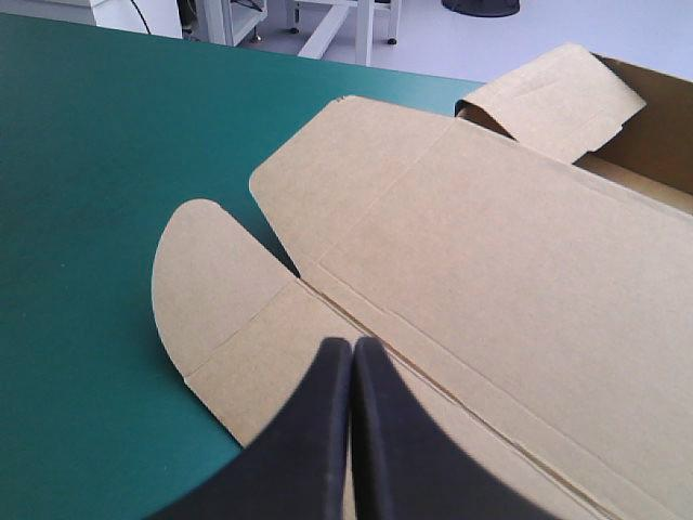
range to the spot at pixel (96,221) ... 45.4 centimeters
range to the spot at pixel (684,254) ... 32.9 centimeters
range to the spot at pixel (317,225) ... 39.2 centimeters
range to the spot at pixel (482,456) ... 27.2 centimeters
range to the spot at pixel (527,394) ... 29.2 centimeters
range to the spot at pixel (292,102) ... 63.0 centimeters
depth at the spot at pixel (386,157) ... 42.2 centimeters
